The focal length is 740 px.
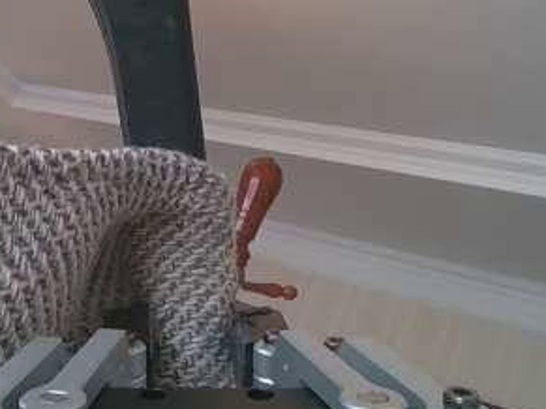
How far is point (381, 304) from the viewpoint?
3.953 m

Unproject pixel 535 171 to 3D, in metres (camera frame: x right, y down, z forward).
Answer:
(0.958, -0.128, 2.903)

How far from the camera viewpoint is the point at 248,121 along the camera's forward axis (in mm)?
3469

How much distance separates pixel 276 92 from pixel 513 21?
114.1 centimetres

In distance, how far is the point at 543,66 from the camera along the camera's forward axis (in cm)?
240.0

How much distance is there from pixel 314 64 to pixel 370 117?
1.208 feet

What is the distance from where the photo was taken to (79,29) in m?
3.269

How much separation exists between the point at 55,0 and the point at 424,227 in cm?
198.9

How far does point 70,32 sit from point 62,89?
0.711 meters

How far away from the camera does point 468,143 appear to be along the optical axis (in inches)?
117.69

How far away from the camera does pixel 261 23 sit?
8.878ft

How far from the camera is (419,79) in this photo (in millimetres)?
2703

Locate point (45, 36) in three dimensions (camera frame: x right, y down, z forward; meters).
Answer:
(-1.115, -0.828, 3.459)

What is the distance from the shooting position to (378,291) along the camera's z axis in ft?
13.107

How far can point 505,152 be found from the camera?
2.946 metres

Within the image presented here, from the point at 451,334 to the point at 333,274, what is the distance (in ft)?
2.228

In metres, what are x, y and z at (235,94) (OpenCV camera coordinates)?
(-0.175, -0.498, 3.318)
